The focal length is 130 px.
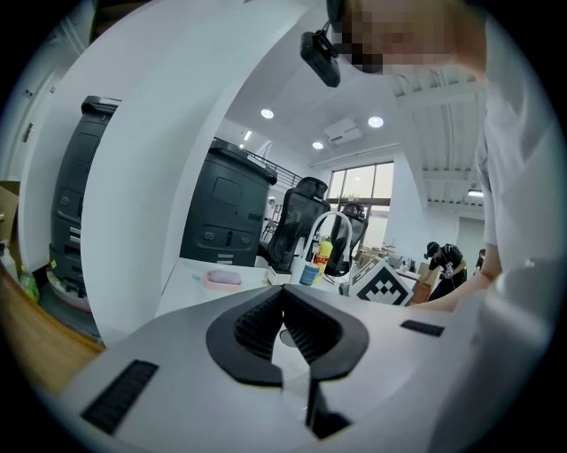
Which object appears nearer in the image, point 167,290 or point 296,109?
point 167,290

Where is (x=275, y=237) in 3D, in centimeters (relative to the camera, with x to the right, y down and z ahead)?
(-6.2, 11.7, 109.5)

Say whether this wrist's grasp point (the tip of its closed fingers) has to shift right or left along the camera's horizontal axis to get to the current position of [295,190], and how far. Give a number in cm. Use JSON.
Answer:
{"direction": "right", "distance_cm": 9.1}

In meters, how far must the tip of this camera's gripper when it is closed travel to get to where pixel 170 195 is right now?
0.26

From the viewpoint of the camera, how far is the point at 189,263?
0.39 meters

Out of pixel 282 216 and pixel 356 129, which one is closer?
pixel 282 216

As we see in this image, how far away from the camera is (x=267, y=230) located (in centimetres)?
435.9

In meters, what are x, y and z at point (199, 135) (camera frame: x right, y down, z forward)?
(-0.177, -0.188, 0.228)

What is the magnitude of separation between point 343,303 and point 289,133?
684.7cm

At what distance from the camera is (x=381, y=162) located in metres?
4.36

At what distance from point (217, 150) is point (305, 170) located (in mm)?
6783

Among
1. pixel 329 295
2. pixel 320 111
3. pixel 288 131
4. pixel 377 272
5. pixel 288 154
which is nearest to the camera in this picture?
pixel 329 295

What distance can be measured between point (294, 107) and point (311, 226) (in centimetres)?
520.4

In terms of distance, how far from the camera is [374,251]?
3.75 m

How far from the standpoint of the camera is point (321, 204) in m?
1.14

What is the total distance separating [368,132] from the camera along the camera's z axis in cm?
396.0

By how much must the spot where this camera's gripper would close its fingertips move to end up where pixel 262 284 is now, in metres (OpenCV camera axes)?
(-0.079, 0.165, 0.340)

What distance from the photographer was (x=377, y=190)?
4.42 m

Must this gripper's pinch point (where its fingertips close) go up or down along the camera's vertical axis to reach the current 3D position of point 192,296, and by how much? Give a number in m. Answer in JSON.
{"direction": "down", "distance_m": 0.128}

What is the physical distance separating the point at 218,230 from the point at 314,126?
593.4 centimetres

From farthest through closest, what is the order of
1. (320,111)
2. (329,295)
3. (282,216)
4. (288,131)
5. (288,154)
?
(288,154), (288,131), (320,111), (282,216), (329,295)

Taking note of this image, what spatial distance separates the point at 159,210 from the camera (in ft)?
0.66

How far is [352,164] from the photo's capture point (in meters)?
5.50

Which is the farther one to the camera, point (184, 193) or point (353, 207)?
point (353, 207)

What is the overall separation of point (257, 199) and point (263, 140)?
5926 mm

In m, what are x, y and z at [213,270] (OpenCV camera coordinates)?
(-0.235, 0.159, 0.409)

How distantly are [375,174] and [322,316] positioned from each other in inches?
243.95
